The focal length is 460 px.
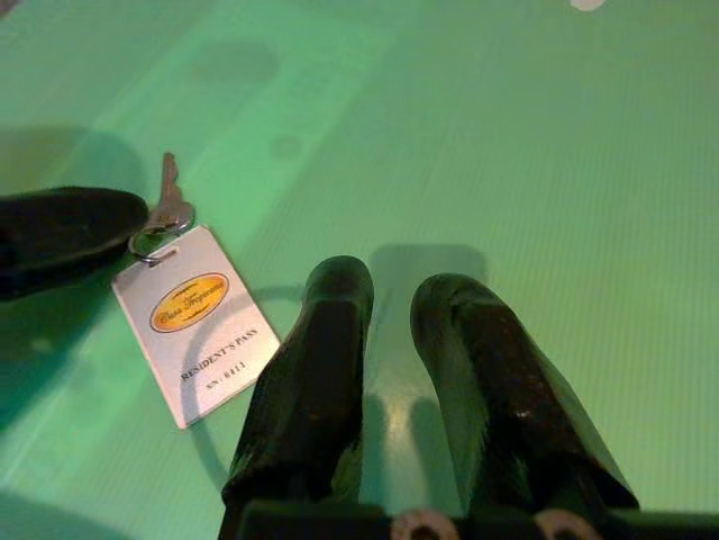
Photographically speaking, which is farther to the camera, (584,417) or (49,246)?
(49,246)

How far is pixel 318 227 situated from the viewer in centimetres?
19.5

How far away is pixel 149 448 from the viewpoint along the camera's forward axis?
15.7 centimetres

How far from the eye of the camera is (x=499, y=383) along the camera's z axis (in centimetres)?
6.5

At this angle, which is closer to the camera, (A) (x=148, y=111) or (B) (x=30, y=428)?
(B) (x=30, y=428)

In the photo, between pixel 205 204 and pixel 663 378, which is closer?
pixel 663 378

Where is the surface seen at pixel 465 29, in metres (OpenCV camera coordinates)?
(0.059, -0.131, 0.253)

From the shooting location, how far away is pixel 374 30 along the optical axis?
261mm

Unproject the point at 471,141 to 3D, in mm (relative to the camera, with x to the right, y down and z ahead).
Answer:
(52, -57, 211)

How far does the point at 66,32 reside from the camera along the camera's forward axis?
297mm

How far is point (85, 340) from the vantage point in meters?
0.182

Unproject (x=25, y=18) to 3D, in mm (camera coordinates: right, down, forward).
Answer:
(-225, -167, 310)

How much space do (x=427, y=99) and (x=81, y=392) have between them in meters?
0.198

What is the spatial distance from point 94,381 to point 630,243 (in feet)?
0.693

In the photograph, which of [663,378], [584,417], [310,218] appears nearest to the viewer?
[584,417]

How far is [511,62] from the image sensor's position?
0.773ft

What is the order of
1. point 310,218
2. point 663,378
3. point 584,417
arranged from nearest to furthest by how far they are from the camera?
point 584,417, point 663,378, point 310,218

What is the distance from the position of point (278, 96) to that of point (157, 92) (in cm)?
7.1

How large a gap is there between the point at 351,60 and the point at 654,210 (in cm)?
16.7

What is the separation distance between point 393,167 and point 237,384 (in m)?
0.114

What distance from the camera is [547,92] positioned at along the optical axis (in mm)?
222

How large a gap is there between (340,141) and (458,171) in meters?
0.059

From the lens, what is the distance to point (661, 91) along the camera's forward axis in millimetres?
214
